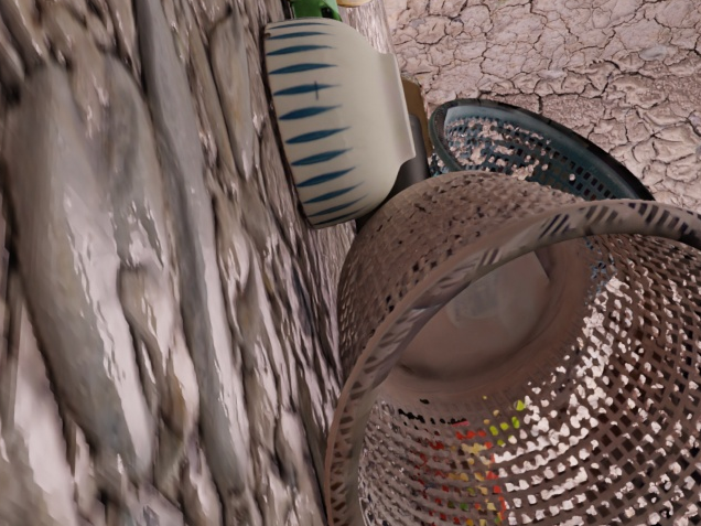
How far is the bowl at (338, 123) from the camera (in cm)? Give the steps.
Edge pixels: (314, 17), (356, 219)
Physical size ≈ 11.4 cm
Apparent size = sqrt((356 - 314)^2 + (219 - 17)^2) = 206 px
Focal length ≈ 1010 px
Distance from the camera = focal length * physical size / apparent size = 1010 * 11.4 / 206 = 55.9 cm
